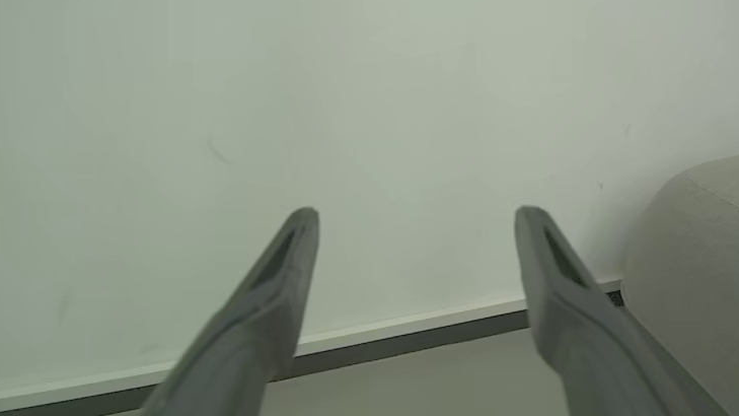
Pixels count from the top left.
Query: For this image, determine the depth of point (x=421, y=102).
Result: 608 millimeters
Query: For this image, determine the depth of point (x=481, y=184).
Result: 678 millimeters
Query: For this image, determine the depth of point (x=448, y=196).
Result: 674 millimeters
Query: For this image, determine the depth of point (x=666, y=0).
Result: 628 millimeters
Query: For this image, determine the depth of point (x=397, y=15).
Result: 560 millimeters
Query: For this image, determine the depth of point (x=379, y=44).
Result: 567 millimeters
